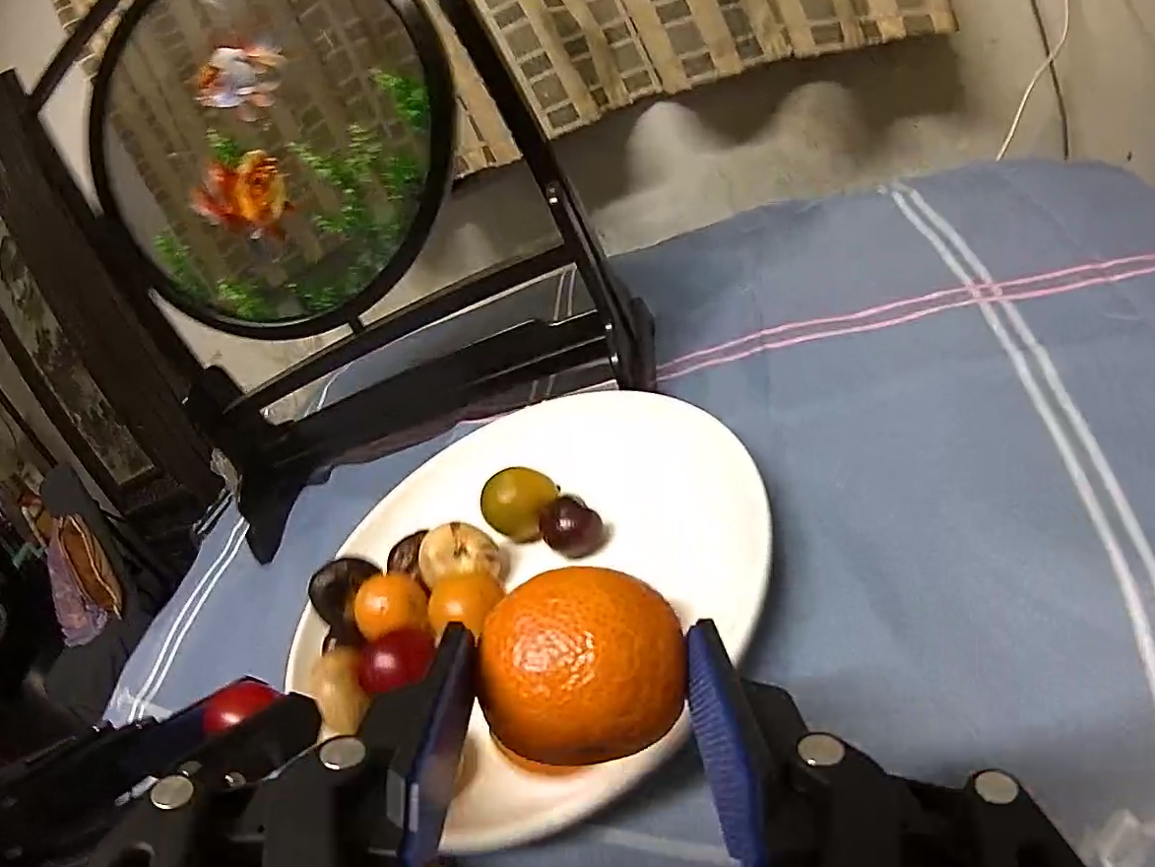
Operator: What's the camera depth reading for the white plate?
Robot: ~28.5 centimetres
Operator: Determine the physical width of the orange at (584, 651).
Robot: ~3.9 centimetres
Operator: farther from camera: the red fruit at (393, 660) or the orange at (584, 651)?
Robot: the red fruit
